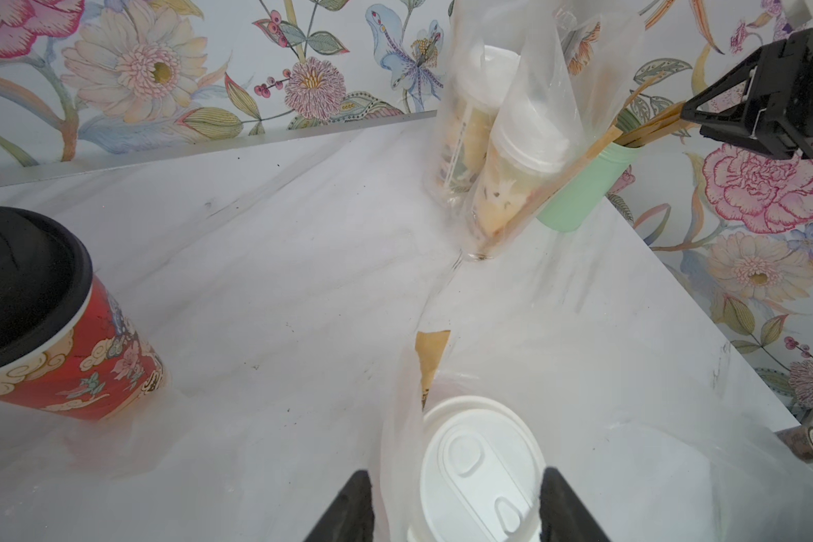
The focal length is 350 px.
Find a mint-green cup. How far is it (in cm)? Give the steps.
Position in the image: (571, 204)
Edges: (551, 228), (620, 146)
Span in pixels = sqrt((620 - 551)^2 + (228 - 146)^2) = 107 px
Real span: about 14.6 cm
Distance = focal length * real span / span in pixels = 350 * 14.6 / 107 = 47.8 cm
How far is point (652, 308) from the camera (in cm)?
54.1
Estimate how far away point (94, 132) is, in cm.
40.0
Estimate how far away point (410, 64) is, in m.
0.564
